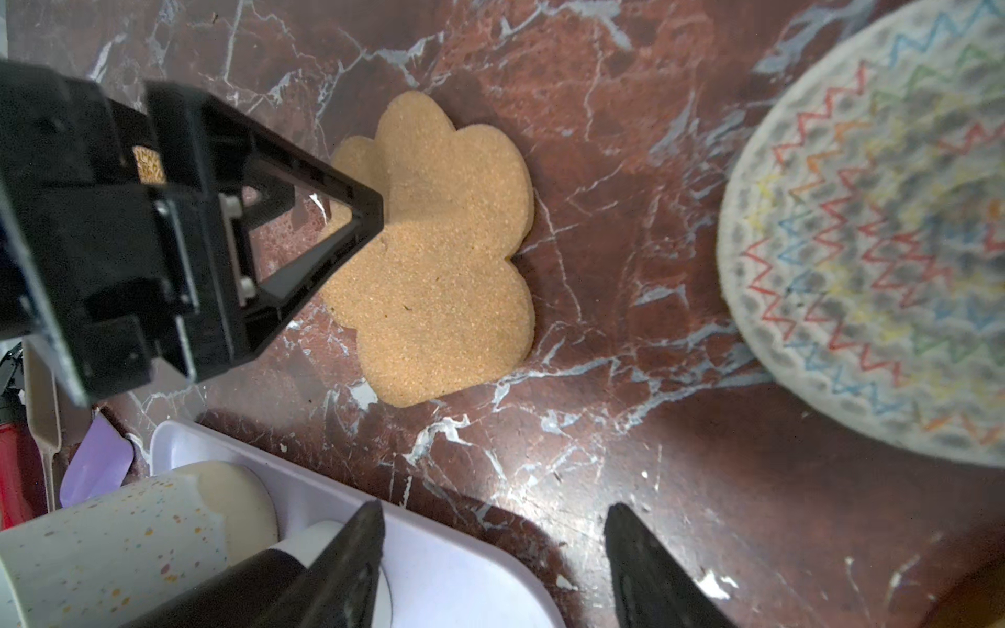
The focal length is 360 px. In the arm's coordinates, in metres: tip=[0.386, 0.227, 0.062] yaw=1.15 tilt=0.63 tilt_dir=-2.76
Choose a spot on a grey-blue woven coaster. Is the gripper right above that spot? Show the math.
Grey-blue woven coaster: at (880, 244)
Going straight down, the gripper lands at: (545, 446)
Offset right in the image ≈ 0.090 m
Offset up in the image ≈ 0.068 m
Image right, in the arm's axes = (cos(yaw), sin(yaw)) = (cos(1.15), sin(1.15)) = (0.408, 0.913)
Image up, in the arm's axes = (-sin(yaw), cos(yaw)) = (-0.913, 0.408)
Move = offset right · image right + offset up · image up = 0.090 · (0.408, 0.913) + 0.068 · (-0.913, 0.408) = (-0.025, 0.110) m
Target = tip + move = (0.386, 0.227) + (-0.025, 0.110) = (0.361, 0.337) m
Length of the move = √((-0.025)² + 0.110²) = 0.113 m
Lined up (within 0.02 m)? 0.113 ≥ 0.02, so no
